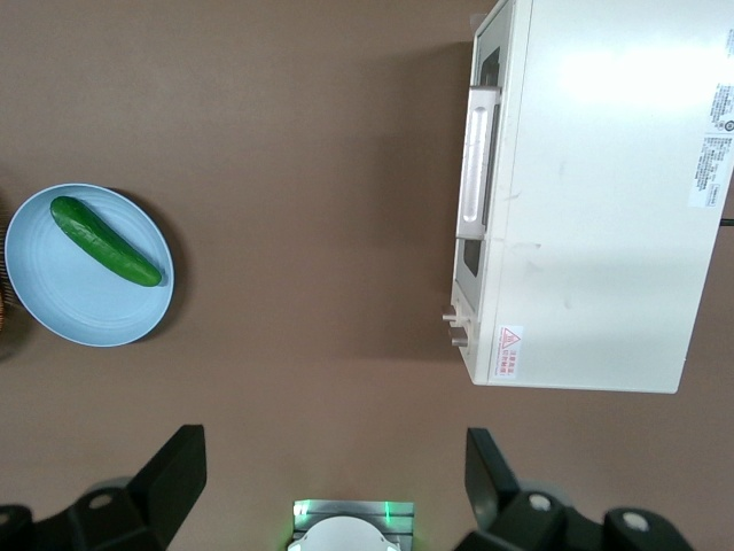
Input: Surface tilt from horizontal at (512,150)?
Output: Approx. 8°.
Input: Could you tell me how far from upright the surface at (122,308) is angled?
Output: Approx. 87°.
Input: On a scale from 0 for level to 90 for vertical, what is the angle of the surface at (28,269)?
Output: Approx. 21°.
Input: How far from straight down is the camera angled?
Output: Approx. 15°.
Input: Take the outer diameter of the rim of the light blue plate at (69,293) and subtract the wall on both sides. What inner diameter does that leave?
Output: Approx. 21 centimetres.
